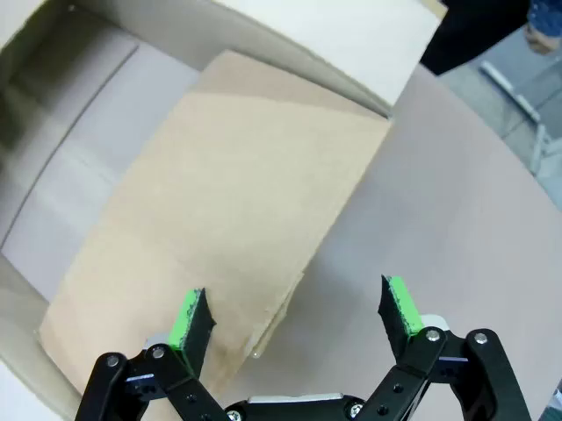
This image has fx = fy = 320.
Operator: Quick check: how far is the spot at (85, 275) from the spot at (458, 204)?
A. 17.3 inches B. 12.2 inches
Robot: B
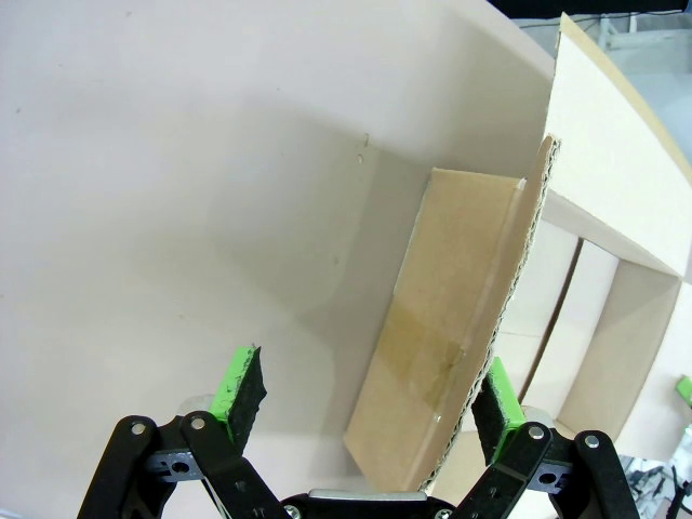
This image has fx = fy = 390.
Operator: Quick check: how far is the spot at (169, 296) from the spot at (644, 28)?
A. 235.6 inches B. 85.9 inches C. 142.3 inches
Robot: B
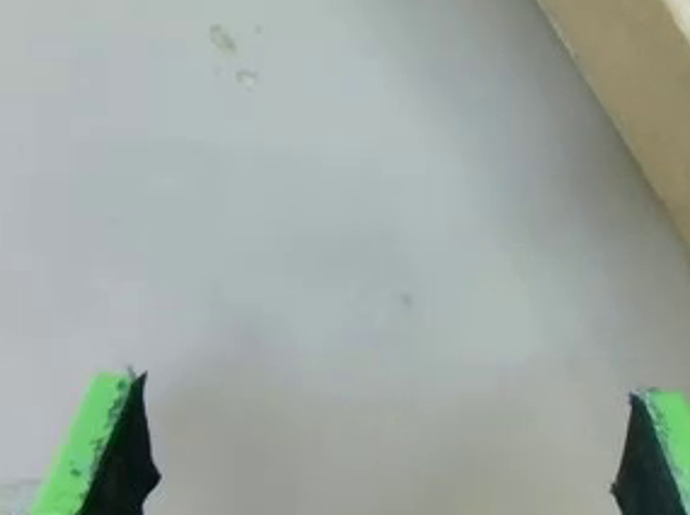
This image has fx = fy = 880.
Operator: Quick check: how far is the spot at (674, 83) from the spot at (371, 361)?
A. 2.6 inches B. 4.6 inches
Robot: B
